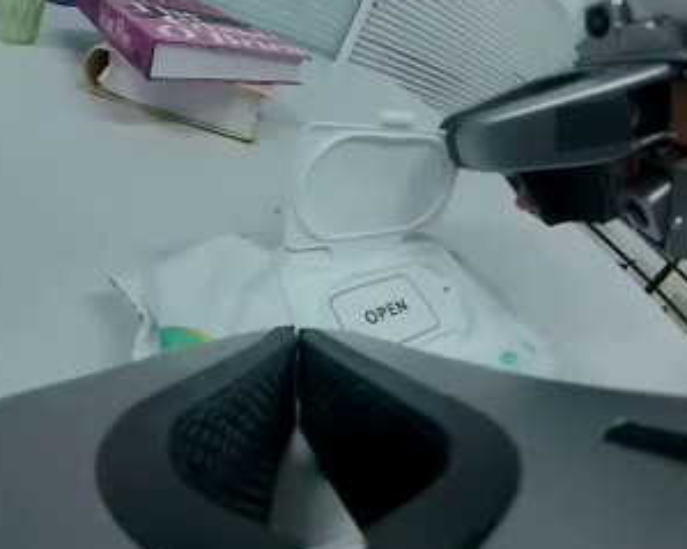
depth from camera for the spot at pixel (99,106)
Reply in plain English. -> Approximately 214 millimeters.
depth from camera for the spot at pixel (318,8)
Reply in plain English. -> Approximately 668 millimeters.
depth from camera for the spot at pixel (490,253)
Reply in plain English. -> Approximately 337 millimeters.
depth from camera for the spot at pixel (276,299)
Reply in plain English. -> Approximately 141 millimeters.
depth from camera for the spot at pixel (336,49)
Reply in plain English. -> Approximately 774 millimeters.
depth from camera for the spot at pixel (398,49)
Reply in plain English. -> Approximately 843 millimeters.
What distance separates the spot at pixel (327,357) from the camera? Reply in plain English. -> Roughly 102 millimeters from the viewpoint.
